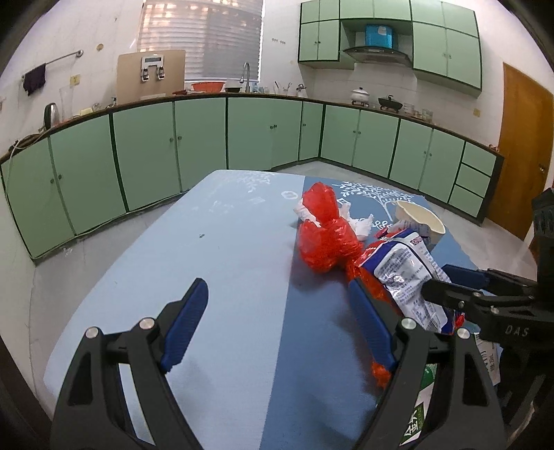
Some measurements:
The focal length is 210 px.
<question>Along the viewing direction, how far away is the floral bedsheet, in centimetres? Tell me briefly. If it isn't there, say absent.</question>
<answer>absent</answer>
